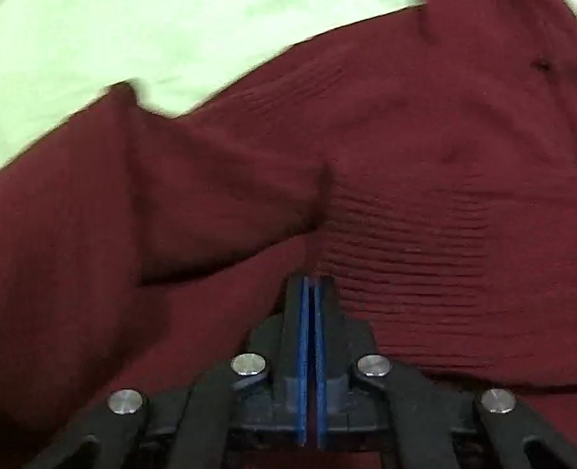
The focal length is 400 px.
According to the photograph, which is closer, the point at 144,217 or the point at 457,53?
the point at 144,217

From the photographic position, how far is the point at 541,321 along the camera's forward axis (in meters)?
0.147

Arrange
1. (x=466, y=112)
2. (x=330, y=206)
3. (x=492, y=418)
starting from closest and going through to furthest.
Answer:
1. (x=492, y=418)
2. (x=330, y=206)
3. (x=466, y=112)

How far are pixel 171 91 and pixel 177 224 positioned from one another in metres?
0.102

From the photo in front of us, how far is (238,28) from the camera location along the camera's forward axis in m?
0.228

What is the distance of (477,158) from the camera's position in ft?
0.613

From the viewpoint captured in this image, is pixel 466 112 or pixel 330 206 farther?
pixel 466 112

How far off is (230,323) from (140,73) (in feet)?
0.516

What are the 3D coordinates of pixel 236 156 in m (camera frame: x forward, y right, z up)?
(0.151, -0.020, 0.030)

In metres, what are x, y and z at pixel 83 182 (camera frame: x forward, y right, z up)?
(0.121, -0.069, 0.016)

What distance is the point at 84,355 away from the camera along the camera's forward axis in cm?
10.9

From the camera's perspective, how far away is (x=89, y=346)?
0.110 m

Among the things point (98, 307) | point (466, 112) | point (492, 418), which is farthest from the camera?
point (466, 112)

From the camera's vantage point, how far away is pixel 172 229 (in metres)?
0.137

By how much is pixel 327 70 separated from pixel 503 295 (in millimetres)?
136

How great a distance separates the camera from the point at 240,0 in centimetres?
23.9

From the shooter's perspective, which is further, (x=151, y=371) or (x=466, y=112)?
(x=466, y=112)

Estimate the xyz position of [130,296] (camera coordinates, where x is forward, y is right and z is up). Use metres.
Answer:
(0.120, -0.051, -0.021)

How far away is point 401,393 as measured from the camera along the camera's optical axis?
73 millimetres

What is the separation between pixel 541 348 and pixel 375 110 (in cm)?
13.8

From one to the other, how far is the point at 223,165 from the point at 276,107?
4.6 cm

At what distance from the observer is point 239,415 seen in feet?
0.242
